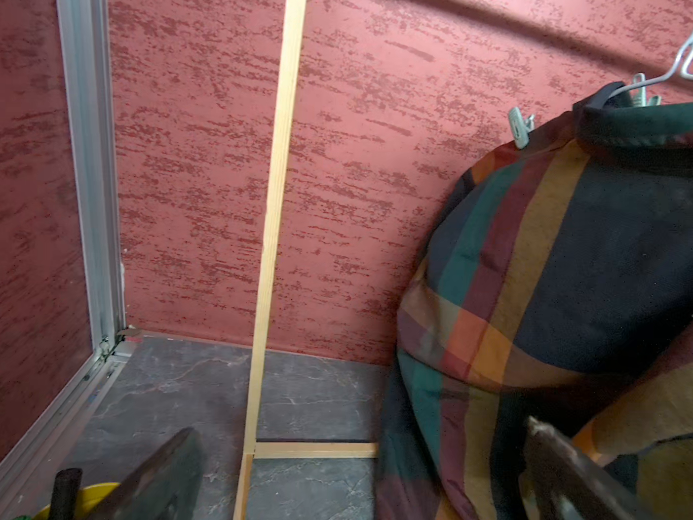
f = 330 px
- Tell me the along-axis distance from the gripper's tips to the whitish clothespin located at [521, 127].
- 32.8 cm
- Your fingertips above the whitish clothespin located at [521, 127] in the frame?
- no
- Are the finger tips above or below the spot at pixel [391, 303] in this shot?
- below
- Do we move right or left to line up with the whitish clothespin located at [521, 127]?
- right
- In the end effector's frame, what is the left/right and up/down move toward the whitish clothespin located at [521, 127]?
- 17.5 cm to the right, then 3.8 cm up
